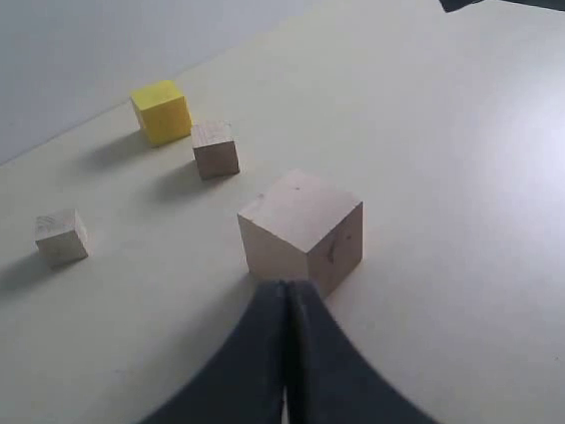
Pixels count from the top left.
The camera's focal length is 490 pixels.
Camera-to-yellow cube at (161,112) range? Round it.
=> 64cm.
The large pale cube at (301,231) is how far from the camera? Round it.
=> 41cm.
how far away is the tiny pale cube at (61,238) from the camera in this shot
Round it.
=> 50cm.
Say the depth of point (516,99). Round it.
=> 66cm.
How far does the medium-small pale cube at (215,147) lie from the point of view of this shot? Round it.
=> 58cm.
